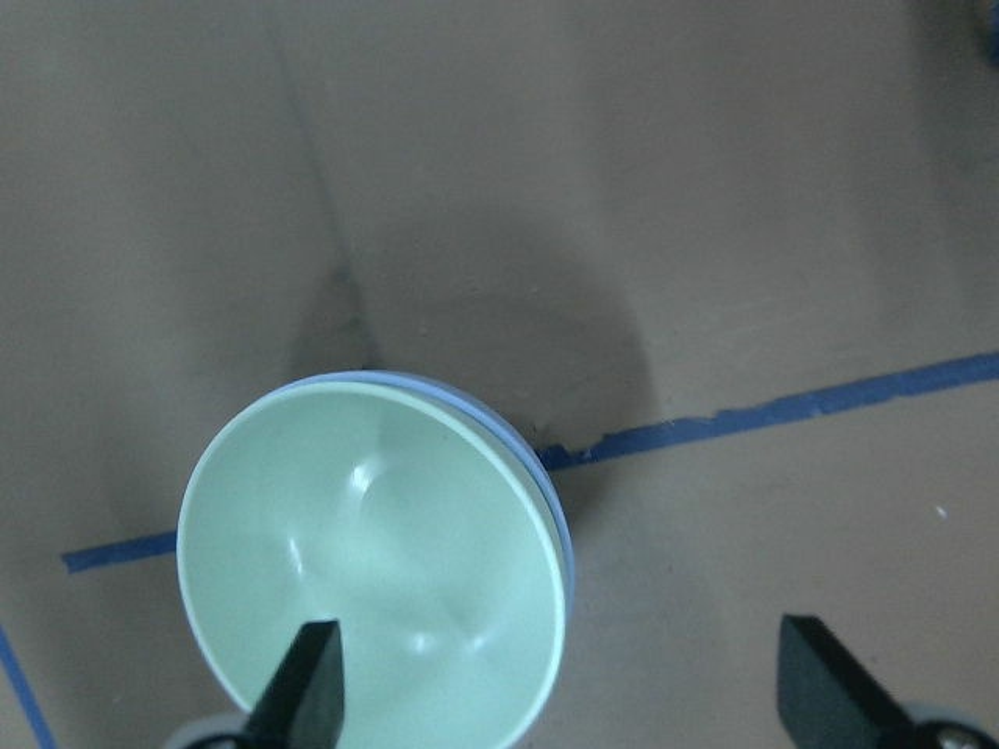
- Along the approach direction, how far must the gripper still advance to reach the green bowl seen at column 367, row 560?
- Roughly 0.129 m.
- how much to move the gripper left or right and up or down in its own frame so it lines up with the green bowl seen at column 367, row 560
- You'd move 0.067 m left and 0.028 m down.
